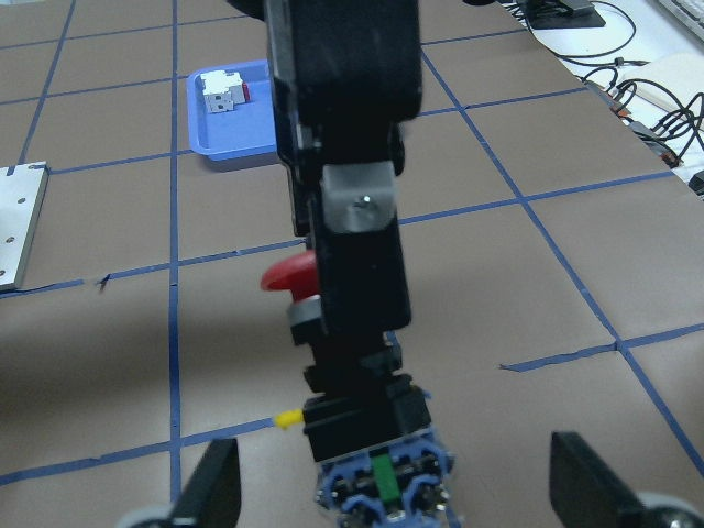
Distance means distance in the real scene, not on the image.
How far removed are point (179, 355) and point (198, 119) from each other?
0.426m

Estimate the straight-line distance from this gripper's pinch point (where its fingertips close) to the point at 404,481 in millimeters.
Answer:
101

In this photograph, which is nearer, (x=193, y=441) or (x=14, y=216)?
(x=193, y=441)

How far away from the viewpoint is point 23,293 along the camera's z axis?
632mm

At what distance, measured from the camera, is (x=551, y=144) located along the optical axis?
0.793 metres

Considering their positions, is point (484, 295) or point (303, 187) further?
point (484, 295)

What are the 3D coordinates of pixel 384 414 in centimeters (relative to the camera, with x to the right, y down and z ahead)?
(1.5, 7.4, 25.2)

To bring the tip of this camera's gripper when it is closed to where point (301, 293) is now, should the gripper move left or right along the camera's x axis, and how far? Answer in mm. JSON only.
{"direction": "left", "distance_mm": 41}

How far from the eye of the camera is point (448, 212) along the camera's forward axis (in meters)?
0.701

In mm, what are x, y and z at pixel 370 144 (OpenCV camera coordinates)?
(6, -48, 206)

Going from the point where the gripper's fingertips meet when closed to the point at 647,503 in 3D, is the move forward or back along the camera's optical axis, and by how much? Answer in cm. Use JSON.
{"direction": "back", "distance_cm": 4.9}

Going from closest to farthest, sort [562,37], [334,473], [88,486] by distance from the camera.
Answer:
[334,473], [88,486], [562,37]

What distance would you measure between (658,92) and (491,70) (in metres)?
0.312

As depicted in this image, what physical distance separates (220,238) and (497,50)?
2.191 ft

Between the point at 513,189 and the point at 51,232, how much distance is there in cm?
64.5

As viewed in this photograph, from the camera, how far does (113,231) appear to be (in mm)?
698

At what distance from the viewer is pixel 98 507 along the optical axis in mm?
465

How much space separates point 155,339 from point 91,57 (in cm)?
73.9

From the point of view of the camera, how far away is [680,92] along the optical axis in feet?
3.059

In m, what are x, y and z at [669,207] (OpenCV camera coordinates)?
(0.428, -0.077, 0.693)

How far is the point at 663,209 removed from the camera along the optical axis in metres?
0.692

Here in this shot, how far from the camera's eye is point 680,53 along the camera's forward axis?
103.0 centimetres

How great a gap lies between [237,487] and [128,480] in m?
0.406

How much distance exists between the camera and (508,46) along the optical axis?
3.275 feet

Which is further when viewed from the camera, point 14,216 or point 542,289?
point 14,216

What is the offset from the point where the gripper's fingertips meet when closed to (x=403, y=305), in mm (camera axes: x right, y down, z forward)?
(10, -39, 69)

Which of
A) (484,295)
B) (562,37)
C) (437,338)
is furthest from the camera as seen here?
(562,37)
